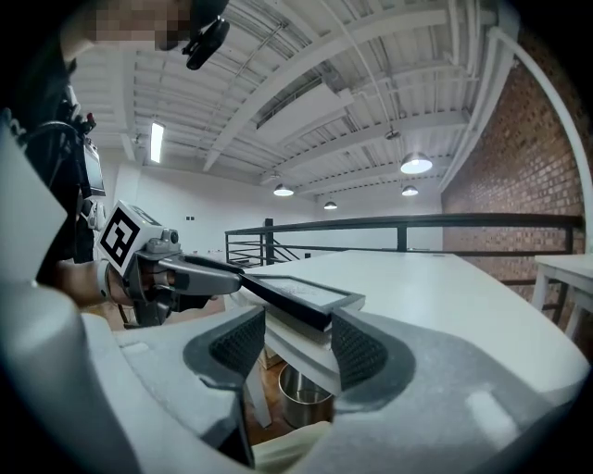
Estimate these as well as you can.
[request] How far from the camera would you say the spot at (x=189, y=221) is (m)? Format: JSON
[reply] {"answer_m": 3.100}
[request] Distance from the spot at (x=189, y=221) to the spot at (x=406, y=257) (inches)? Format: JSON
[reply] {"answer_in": 166.2}
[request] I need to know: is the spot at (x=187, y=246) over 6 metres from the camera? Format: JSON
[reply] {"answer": false}
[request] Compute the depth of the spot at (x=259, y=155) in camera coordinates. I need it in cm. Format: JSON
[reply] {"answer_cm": 334.5}
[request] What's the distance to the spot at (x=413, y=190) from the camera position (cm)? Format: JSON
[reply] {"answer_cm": 352.6}
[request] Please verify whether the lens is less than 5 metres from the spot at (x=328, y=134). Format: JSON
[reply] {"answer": true}
